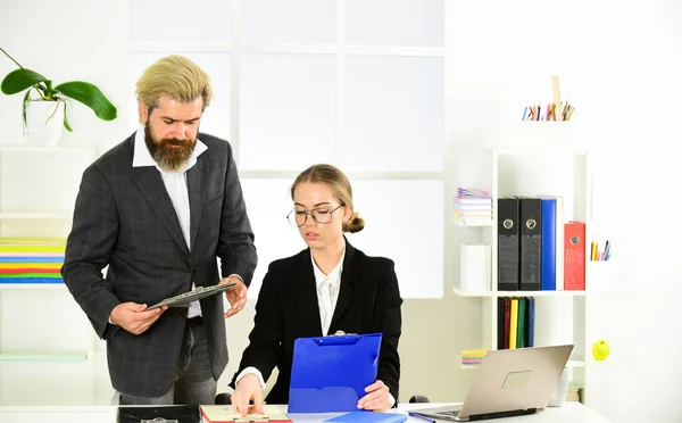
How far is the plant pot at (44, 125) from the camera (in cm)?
427.0
